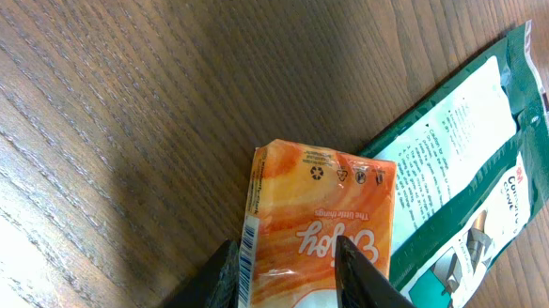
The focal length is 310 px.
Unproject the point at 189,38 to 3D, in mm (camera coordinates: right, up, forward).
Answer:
(-30, 41, 107)

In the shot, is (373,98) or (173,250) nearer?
(173,250)

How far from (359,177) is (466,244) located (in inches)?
4.80

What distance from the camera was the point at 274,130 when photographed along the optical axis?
12.5cm

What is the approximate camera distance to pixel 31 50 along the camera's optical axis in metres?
0.087

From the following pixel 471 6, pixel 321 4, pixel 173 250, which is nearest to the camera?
pixel 173 250

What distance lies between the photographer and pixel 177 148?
4.24 inches

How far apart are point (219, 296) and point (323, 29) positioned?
0.113m

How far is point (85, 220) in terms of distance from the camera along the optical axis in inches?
3.81

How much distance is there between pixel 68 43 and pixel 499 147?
0.751 ft

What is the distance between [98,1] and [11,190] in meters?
0.061

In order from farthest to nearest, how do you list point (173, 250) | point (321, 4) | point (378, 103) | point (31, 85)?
point (378, 103) → point (321, 4) → point (173, 250) → point (31, 85)

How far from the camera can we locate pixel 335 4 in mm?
134

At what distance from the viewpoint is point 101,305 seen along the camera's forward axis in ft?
0.332

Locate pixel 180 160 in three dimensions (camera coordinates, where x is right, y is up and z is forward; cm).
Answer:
(-3.3, -0.2, 10.9)

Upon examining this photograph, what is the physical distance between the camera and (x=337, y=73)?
13.8 cm

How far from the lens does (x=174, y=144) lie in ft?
0.352

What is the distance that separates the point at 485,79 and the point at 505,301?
0.179 meters

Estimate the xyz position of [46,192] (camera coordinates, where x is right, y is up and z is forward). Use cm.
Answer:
(-6.8, -1.2, 9.2)

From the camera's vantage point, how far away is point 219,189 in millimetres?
117

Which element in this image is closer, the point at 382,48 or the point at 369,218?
the point at 369,218

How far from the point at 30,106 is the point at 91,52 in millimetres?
23
